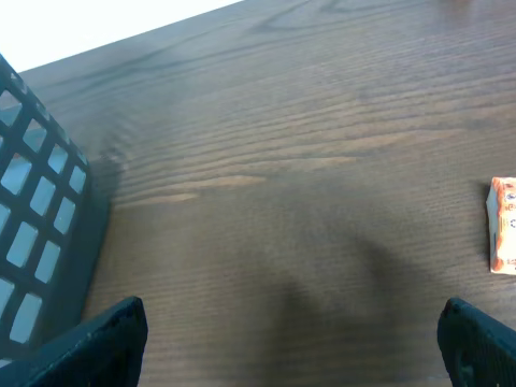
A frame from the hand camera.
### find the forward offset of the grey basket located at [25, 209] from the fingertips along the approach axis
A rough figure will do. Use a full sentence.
The approach-axis offset between the TCP and the grey basket located at [25, 209] is 0.11 m.

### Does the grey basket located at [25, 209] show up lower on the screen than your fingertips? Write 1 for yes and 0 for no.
0.

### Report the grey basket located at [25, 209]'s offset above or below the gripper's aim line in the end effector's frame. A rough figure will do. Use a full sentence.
The gripper's vertical error to the grey basket located at [25, 209], expressed in its own frame, is 0.03 m down.

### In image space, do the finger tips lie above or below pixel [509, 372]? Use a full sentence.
In the photo, the finger tips are above pixel [509, 372].

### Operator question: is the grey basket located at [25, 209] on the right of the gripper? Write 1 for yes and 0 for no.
0

